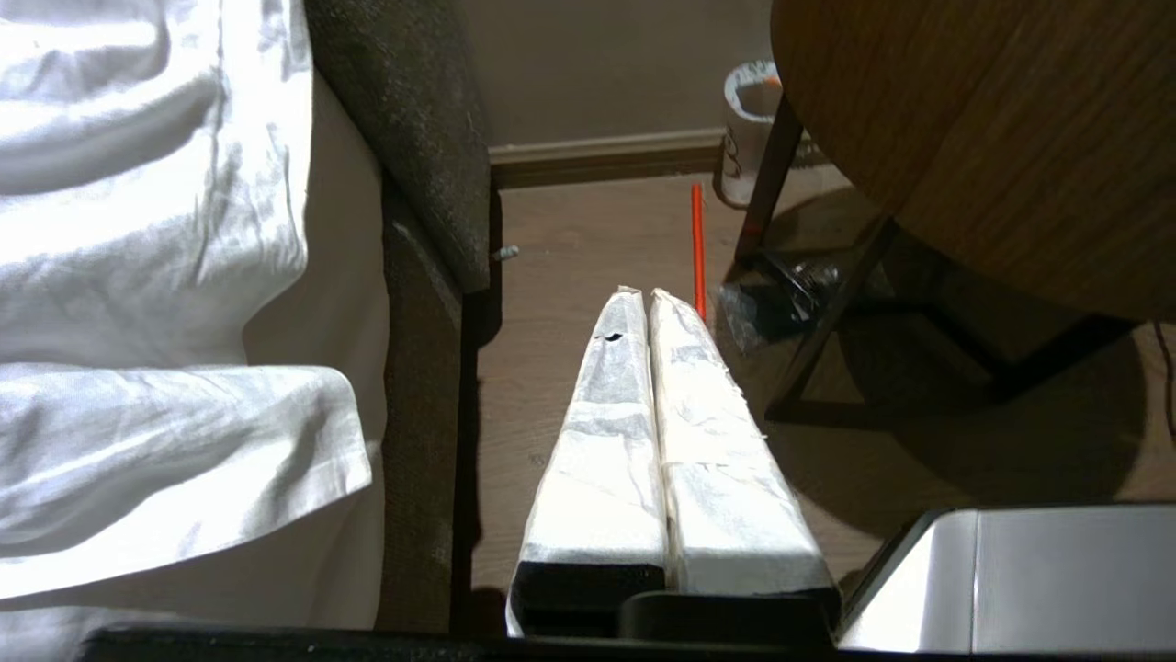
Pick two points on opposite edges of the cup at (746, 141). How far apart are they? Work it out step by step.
Physical span ≈ 21.5 cm
Edge pixels: (740, 209), (755, 61)
Apparent span = √((755 - 740)² + (209 - 61)²) = 149 px
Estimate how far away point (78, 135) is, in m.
0.20
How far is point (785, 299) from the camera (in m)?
0.83
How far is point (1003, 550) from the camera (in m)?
0.43
